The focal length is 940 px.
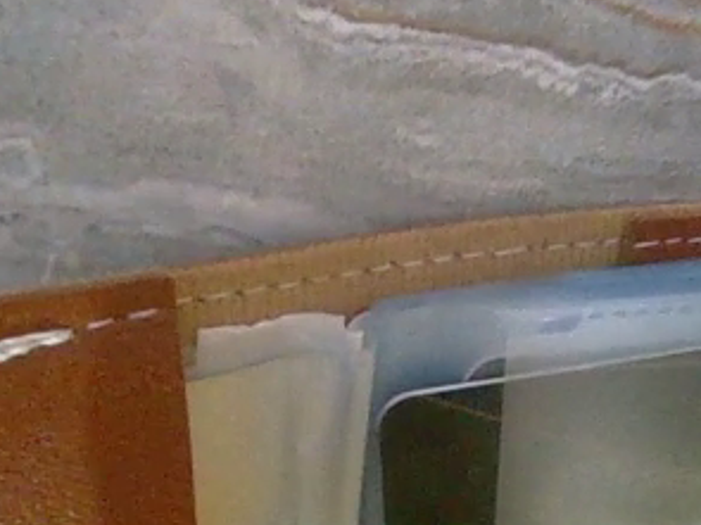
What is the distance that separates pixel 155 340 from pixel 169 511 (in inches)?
0.56

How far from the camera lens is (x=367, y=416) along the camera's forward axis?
0.255ft

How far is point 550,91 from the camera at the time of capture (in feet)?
0.272

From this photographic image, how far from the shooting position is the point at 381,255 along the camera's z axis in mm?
80

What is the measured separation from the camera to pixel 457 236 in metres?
0.083

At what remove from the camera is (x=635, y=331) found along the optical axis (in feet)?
0.273

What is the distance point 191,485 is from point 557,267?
0.038 metres

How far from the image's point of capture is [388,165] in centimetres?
7.9

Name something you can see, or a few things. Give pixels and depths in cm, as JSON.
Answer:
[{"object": "dark card", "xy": [440, 514], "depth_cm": 8.2}, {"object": "pale grey card", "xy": [683, 466], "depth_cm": 9.0}]

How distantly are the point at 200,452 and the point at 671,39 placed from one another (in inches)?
2.19

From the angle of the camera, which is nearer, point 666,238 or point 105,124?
point 105,124

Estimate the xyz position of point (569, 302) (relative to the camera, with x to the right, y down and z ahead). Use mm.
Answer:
(19, 4, 81)

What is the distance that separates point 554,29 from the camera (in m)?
0.081

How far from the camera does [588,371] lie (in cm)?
8.3

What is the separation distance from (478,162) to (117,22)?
1.27 inches

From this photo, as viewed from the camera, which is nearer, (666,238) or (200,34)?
(200,34)

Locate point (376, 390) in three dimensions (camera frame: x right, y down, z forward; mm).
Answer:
(2, 11, 78)
